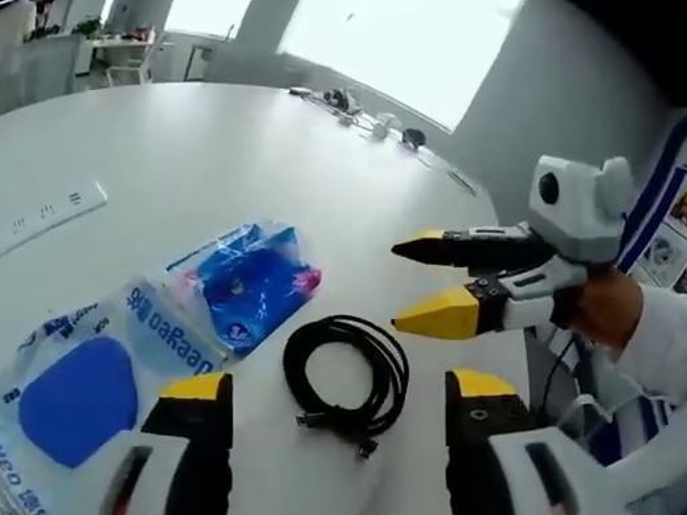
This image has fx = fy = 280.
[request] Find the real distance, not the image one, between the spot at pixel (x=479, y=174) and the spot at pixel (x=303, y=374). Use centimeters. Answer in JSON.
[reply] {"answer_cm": 203.9}
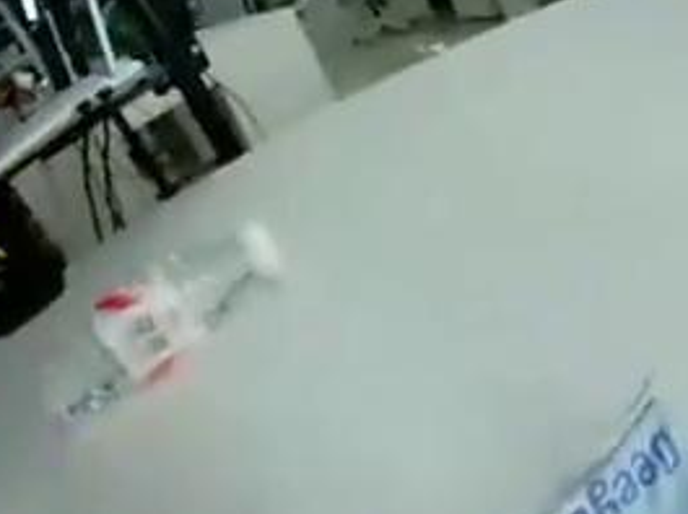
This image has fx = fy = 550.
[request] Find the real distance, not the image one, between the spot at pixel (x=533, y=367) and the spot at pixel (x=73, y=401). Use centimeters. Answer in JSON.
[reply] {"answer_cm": 25.4}
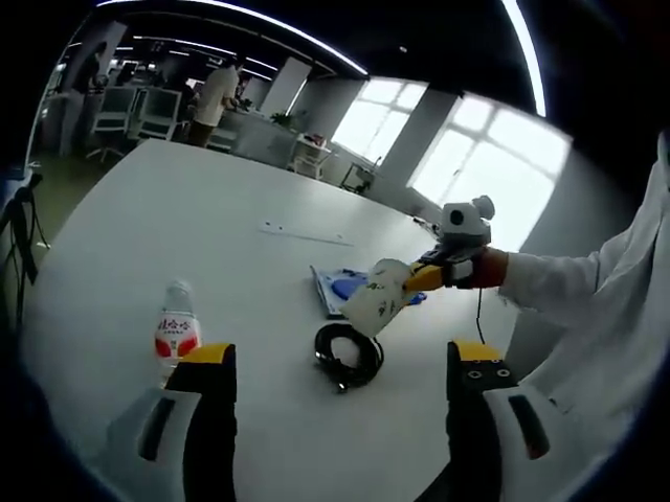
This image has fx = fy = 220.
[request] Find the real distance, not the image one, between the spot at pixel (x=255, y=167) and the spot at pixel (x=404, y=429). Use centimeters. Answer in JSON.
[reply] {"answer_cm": 97.4}
